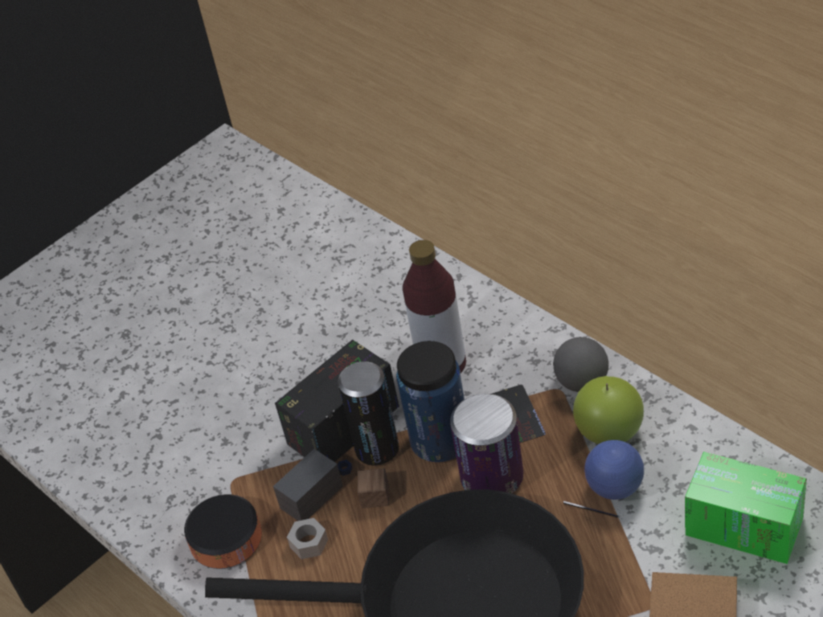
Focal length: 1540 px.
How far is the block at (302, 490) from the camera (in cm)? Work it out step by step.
True size: about 8.1 cm
Edges: (283, 510), (333, 462)
Size in the image = sqrt((333 - 283)^2 + (510 - 462)^2) = 69 px
Depth = focal length * true size / size in the image = 1540 * 8.1 / 69 = 180.8 cm
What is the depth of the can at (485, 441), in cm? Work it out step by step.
True size: about 10.9 cm
Edges: (480, 395), (492, 489)
Size in the image = sqrt((492 - 480)^2 + (489 - 395)^2) = 95 px
Depth = focal length * true size / size in the image = 1540 * 10.9 / 95 = 176.7 cm
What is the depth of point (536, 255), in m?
2.930
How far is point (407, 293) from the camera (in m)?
1.812
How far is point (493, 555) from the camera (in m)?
1.708
